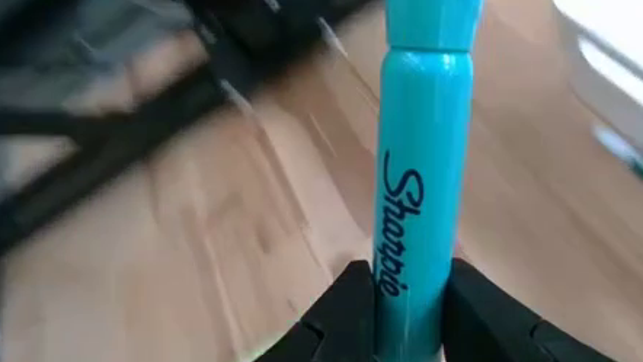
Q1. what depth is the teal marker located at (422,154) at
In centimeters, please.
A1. 8.3

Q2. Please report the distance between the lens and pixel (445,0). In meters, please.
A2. 0.076

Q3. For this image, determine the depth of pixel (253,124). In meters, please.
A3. 0.456

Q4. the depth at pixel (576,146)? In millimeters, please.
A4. 300

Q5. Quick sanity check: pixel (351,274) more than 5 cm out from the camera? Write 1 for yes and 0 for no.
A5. 1

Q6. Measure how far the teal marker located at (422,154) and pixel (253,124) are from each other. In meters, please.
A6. 0.385

